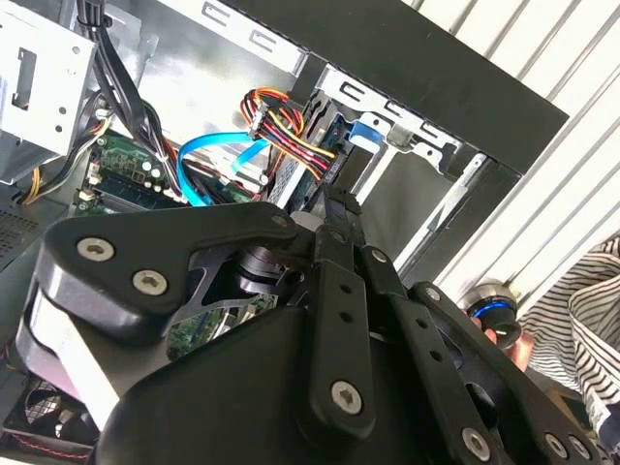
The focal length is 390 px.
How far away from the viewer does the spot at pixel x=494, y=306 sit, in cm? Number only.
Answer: 45
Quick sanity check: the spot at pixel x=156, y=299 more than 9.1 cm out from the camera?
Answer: nope
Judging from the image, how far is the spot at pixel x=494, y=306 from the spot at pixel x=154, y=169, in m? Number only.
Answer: 0.40
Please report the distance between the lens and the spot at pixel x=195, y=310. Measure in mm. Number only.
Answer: 97
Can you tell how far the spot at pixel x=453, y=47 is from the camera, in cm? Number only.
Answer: 17
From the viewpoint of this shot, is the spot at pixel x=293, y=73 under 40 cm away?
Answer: yep
